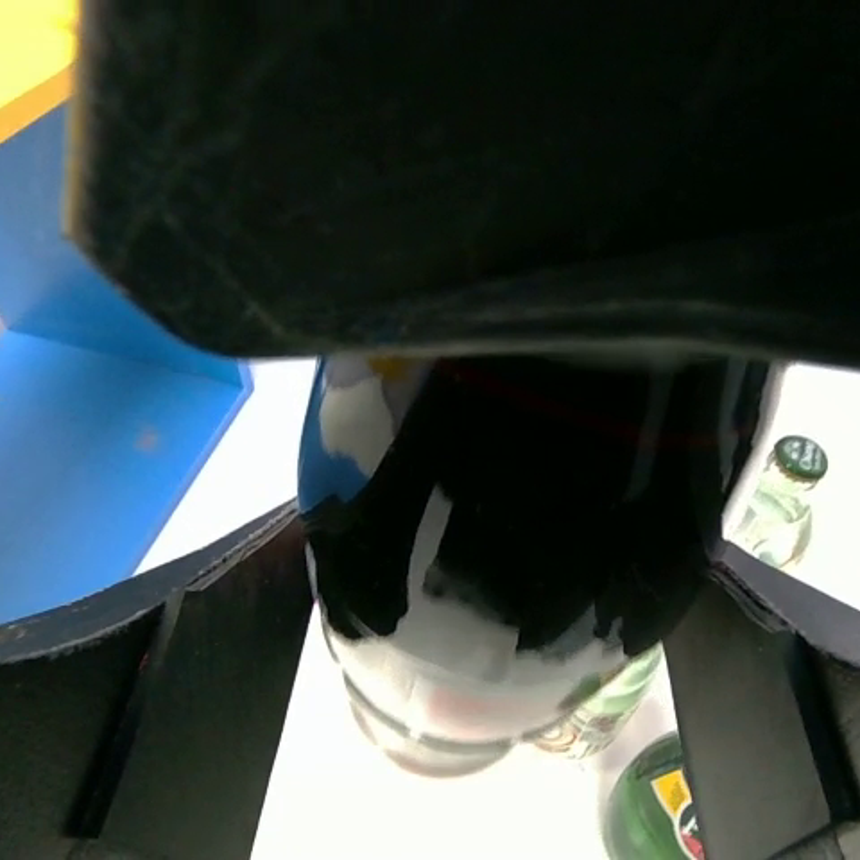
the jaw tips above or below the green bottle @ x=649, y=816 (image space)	Above
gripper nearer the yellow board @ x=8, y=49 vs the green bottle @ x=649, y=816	The green bottle
